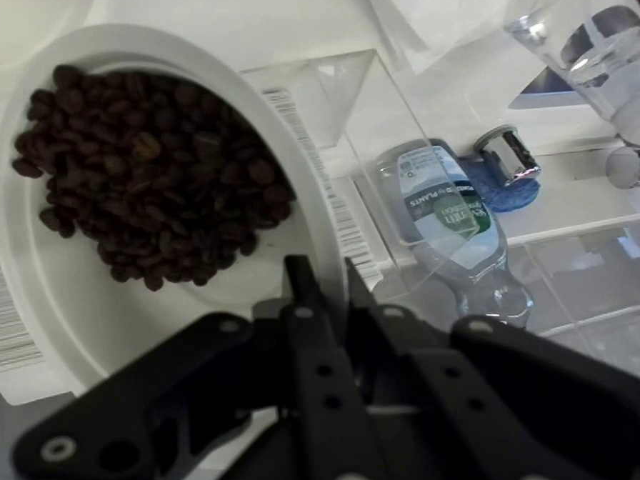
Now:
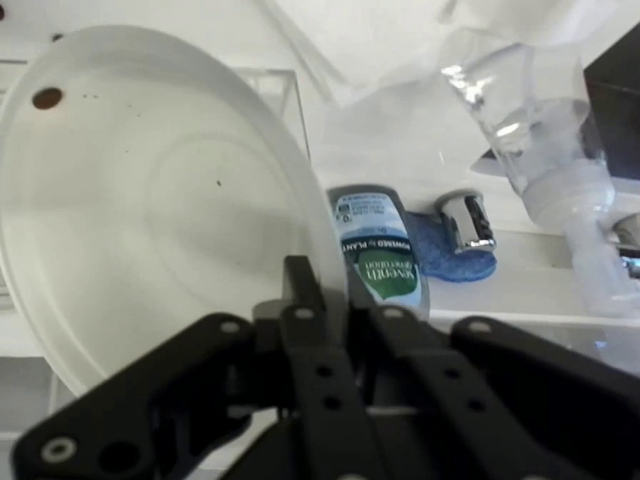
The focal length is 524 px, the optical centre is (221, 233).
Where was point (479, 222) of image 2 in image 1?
[522, 153]
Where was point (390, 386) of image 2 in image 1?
on the gripper
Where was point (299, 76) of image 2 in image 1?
[380, 53]
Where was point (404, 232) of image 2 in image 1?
[464, 176]
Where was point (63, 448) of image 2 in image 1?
on the gripper
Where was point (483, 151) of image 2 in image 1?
[522, 89]
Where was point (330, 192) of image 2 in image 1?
[387, 153]
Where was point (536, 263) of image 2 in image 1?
[563, 180]
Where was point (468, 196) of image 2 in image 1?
[506, 132]
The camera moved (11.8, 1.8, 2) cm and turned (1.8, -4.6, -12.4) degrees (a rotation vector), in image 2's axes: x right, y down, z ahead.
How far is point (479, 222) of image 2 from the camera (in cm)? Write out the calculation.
Same point in image 1: (522, 153)
Lens distortion: small
With the camera's turn undone = (522, 153) rotated by (-1.8, 4.6, 12.4) degrees = (589, 240)
Disparity in x = 589 - 479 = 110 px
Pixels from centre = 589 - 221 = 368 px
Depth = (focal length · move right - pixels from centre · move ahead) / disparity = (524 · 11.8 - 368 · 2) / 110 = (6183.2 - 736) / 110 = 5447.2 / 110 = 49.5 cm
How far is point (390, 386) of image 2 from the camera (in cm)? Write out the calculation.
Same point in image 1: it moves with the camera, so can't triangulate
Estimated depth ≈ 10.9 cm
